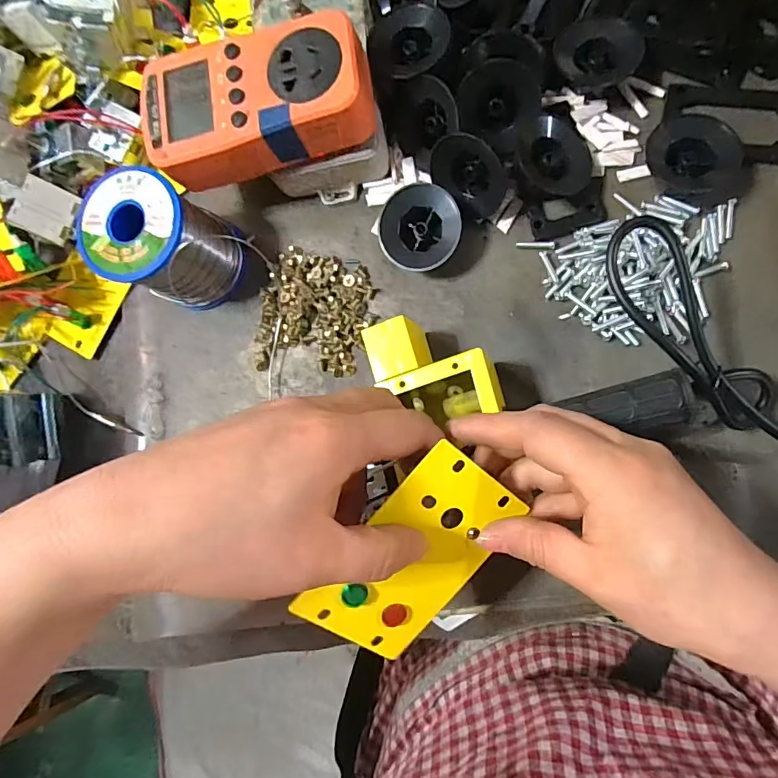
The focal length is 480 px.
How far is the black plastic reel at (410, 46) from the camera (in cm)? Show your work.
Endpoints: (368, 41), (450, 41)
Real size ≈ 4.8 cm
Apparent size = 450 − 368 = 82 px
Distance = focal length × real size / apparent size = 480 × 4.8 / 82 = 28.1 cm
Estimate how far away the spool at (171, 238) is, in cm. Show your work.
Endpoints: (78, 210), (246, 268)
Real size ≈ 11.0 cm
Apparent size = √((246 − 78)² + (268 − 210)²) = 178 px
Distance = focal length × real size / apparent size = 480 × 11.0 / 178 = 29.7 cm
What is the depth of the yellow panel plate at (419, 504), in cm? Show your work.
Endpoints: (486, 471), (336, 636)
Real size ≈ 9.6 cm
Apparent size = √((486 − 336)² + (636 − 471)²) = 223 px
Distance = focal length × real size / apparent size = 480 × 9.6 / 223 = 20.7 cm
